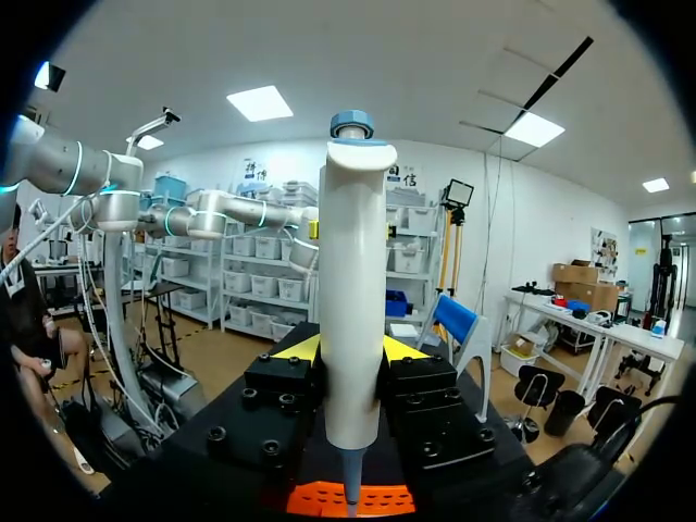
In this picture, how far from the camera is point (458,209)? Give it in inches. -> Around 82.3 inches.
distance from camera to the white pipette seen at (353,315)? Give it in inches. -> Around 3.1 inches.
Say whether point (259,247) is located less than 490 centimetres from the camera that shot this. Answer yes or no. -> Yes.
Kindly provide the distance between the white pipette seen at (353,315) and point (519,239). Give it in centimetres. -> Around 336.7 centimetres.
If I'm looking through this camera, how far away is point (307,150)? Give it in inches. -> Around 111.0 inches.
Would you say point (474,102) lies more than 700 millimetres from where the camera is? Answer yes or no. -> Yes.
